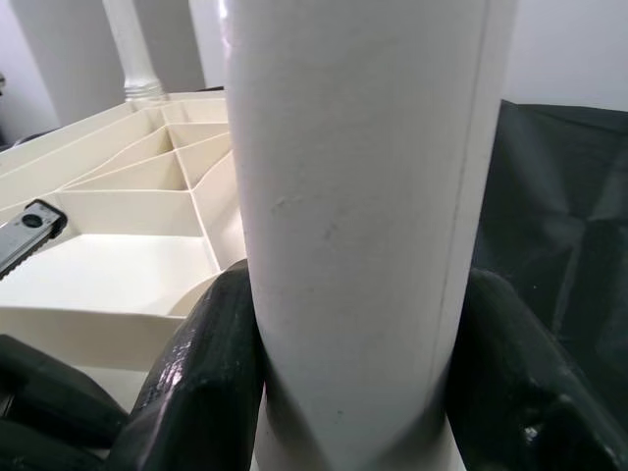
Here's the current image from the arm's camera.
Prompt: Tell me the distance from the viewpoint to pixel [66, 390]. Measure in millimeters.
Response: Roughly 123 mm.

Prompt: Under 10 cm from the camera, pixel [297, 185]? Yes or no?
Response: Yes.

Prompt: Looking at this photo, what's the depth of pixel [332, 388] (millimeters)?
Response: Roughly 60 mm.

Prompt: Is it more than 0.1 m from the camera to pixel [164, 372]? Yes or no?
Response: No.

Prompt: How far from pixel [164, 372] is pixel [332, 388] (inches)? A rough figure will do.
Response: Roughly 1 in.

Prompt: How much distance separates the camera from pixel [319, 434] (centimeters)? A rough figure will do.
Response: Roughly 6 cm.

